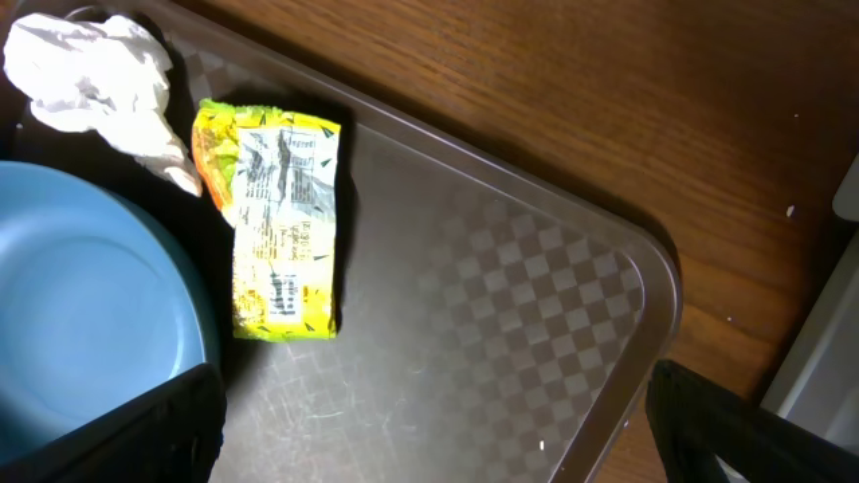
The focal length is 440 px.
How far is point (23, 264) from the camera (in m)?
0.260
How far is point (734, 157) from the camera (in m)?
0.243
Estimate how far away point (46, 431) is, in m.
0.267
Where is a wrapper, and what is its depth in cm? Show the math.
Pixel: (275, 220)
Opposite edges: (262, 339), (268, 106)
Size in the image = √((268 - 262)² + (339 - 106)²) = 233 px
Physical size ≈ 12.7 cm
Depth = focal length × physical size / size in the image = 440 × 12.7 / 233 = 24.0 cm
